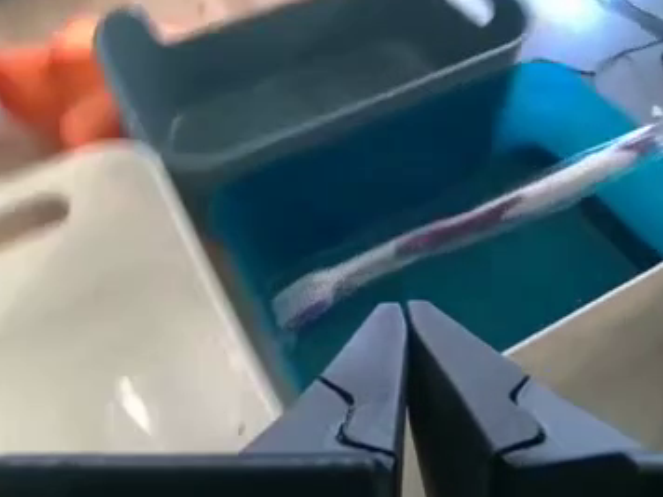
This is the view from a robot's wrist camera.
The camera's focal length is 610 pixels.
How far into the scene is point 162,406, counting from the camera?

268 millimetres.

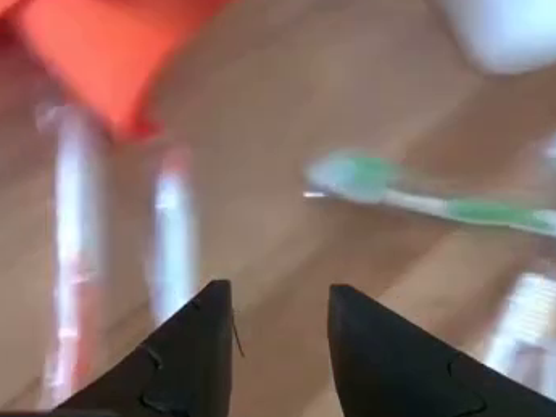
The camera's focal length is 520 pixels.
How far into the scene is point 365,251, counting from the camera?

203 millimetres.

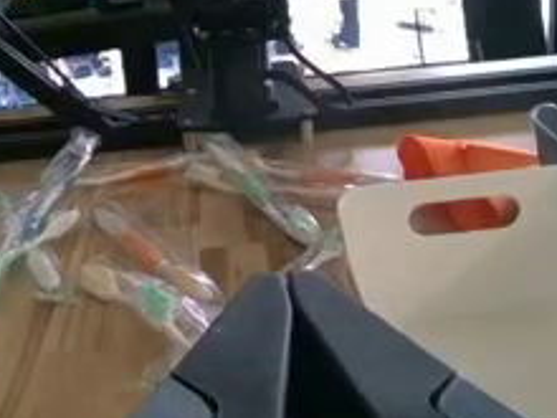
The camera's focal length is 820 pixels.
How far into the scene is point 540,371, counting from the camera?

406 millimetres.

